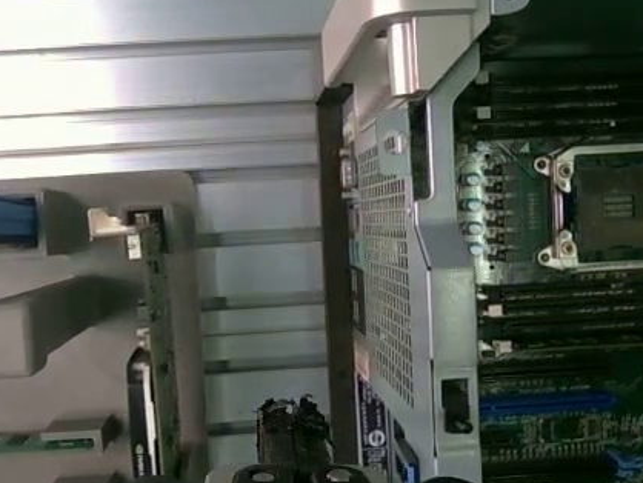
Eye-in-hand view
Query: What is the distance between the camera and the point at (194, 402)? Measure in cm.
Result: 37.0 centimeters
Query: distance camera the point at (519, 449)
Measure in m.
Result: 0.382 meters
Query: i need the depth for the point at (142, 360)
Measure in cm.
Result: 29.4 centimeters
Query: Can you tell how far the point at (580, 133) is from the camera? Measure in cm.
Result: 37.9 centimeters
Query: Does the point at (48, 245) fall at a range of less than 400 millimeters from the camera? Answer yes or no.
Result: Yes
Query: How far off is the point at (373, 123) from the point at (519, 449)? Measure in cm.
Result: 22.7 centimeters
